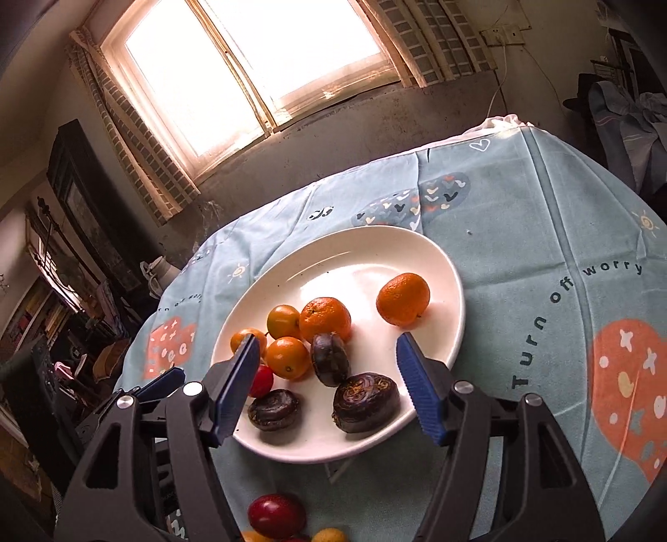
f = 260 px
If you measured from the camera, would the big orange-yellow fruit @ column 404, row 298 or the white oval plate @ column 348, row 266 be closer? The big orange-yellow fruit
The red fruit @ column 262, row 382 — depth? 191 millimetres
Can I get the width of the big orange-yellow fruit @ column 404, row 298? 44 millimetres
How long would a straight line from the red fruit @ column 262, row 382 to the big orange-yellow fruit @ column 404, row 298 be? 131 millimetres
